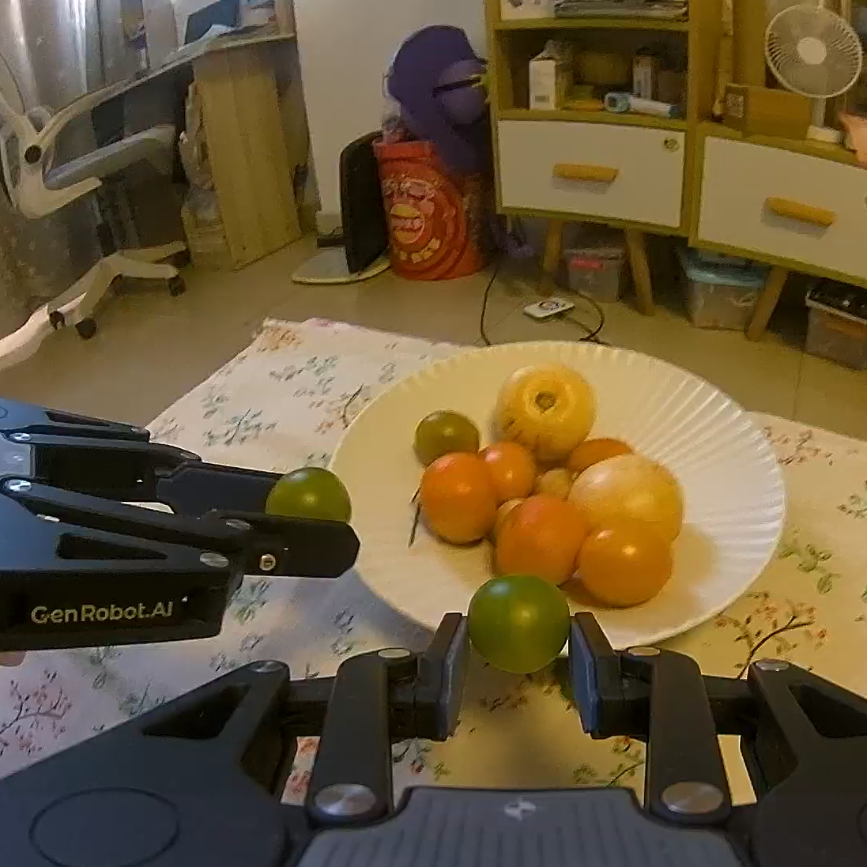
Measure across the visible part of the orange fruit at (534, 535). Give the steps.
Real span ≈ 3.3 cm
Edge pixels: (497, 529), (580, 544)
Span in the image = √((580 - 497)² + (544 - 529)²) = 84 px
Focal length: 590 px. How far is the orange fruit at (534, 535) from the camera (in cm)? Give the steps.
Depth = focal length × real span / span in the image = 590 × 3.3 / 84 = 23.2 cm
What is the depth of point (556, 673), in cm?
23.2
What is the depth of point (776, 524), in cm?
22.8
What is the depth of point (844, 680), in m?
0.210
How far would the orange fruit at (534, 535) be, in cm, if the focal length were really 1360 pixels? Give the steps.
Depth = focal length × real span / span in the image = 1360 × 3.3 / 84 = 53.4 cm
